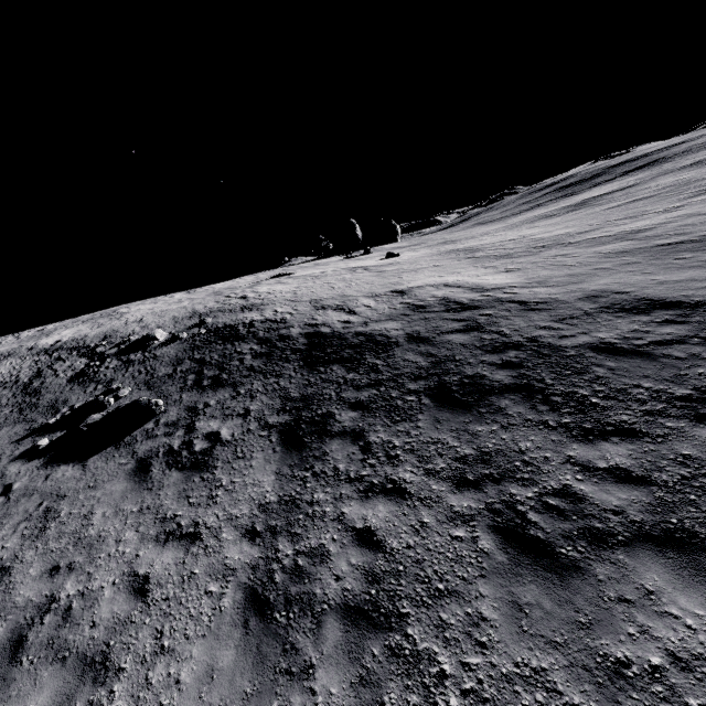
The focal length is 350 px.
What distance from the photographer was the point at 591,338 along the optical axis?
9.27 meters

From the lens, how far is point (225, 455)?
916 cm

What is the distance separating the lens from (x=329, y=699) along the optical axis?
4090mm

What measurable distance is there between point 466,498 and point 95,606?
6.62 meters

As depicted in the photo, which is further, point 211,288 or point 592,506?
point 211,288

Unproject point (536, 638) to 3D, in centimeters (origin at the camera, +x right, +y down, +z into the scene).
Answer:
(209, 324, 401)

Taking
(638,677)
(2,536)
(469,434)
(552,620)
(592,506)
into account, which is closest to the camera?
(638,677)

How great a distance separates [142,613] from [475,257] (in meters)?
24.3

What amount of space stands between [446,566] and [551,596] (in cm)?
131

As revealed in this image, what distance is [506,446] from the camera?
680 centimetres

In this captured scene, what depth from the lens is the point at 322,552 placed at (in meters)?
5.89

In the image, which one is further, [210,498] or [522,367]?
[522,367]

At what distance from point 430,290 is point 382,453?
11847mm

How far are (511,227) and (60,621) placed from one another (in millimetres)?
48305

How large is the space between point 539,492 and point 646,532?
1351 mm

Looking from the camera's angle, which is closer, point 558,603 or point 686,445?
point 558,603

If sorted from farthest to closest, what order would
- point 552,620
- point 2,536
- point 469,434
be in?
point 2,536 → point 469,434 → point 552,620

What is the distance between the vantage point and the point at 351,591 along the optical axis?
514 centimetres

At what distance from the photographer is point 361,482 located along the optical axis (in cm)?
708

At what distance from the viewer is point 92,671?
16.8 ft

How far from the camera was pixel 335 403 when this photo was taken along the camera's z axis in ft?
33.2

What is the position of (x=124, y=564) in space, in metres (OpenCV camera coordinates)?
(-4.37, 4.03, 6.74)

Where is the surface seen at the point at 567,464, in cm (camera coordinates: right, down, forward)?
(362, 189, 595)
